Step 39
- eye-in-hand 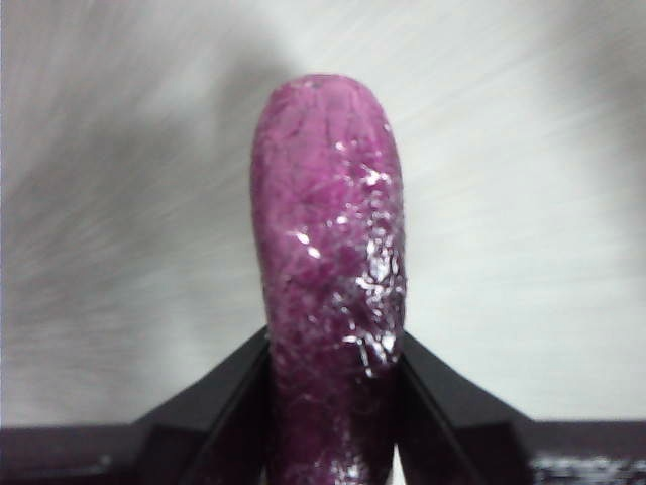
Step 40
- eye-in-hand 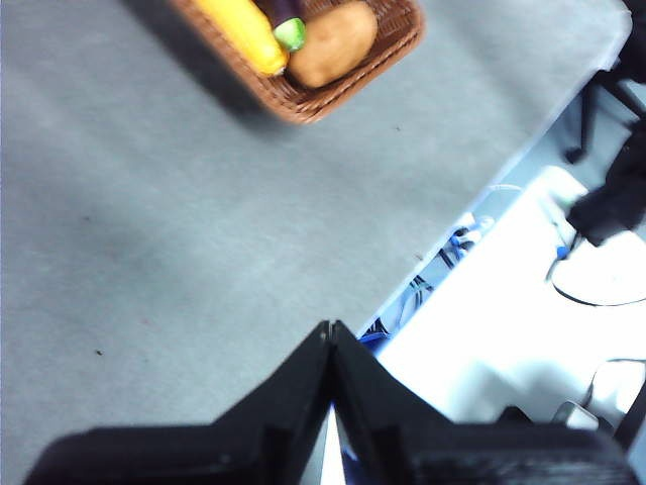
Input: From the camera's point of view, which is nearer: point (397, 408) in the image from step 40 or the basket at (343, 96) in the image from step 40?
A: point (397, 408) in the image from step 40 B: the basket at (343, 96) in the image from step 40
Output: A
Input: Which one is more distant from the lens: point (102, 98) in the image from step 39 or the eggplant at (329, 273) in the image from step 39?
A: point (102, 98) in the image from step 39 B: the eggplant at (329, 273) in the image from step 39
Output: A
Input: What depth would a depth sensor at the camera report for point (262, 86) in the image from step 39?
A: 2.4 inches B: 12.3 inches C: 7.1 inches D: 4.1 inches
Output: C
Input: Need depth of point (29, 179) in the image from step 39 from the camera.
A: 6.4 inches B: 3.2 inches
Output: A
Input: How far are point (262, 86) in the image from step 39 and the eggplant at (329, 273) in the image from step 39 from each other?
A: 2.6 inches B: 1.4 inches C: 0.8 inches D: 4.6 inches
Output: D
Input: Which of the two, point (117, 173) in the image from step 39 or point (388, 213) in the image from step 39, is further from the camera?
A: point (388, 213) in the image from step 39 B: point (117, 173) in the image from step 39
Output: B
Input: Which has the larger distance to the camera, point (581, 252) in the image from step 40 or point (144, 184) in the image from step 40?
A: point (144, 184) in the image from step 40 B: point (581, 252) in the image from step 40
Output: B
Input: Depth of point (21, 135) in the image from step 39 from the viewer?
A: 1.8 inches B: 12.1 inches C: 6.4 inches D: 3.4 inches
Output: C
